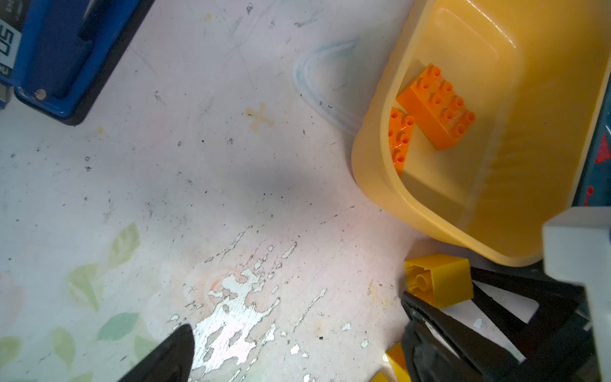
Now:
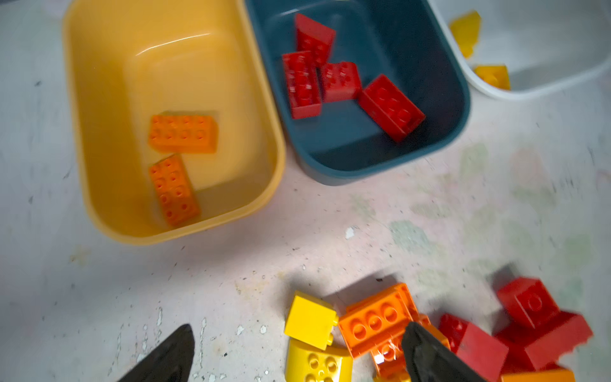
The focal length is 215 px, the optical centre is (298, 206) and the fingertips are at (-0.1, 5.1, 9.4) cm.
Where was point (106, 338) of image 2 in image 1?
[227, 224]
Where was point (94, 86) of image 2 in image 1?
out of view
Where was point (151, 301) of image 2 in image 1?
[292, 228]
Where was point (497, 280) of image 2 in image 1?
out of view
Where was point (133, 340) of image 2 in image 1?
[251, 249]
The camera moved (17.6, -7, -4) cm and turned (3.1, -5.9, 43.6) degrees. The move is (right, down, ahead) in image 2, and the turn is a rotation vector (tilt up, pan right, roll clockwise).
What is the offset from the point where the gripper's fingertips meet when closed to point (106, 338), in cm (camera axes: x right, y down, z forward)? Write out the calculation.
Match in image 1: (227, 224)
Lens distortion: small
With the camera's turn undone = (227, 224) rotated by (-3.1, 5.9, -43.6) degrees = (284, 270)
Disparity in x = 284 - 106 = 178 px
Pixels from centre = 284 - 298 = -14 px
Depth = (focal length × move right - pixels from centre × move ahead) / disparity = (215 × 17.6 - (-14) × (-4)) / 178 = (3784 - 56) / 178 = 3728 / 178 = 20.9 cm
Right of the camera ≈ -18.8 cm
Down from the camera ≈ 12.0 cm
Offset = (right, down, depth) - fingertips = (-18.8, 12.0, 20.9) - (-0.1, 5.1, 9.4) = (-18.7, 6.9, 11.5) cm
Between the fingers? no
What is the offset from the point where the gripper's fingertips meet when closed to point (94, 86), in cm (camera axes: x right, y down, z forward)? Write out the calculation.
Match in image 1: out of view, so can't triangulate
Depth ≈ 19.5 cm
Right of the camera ≈ -18.5 cm
Down from the camera ≈ -10.3 cm
Offset = (right, down, depth) - fingertips = (-18.5, -10.3, 19.5) - (-0.1, 5.1, 9.4) = (-18.4, -15.4, 10.1) cm
Between the fingers? no
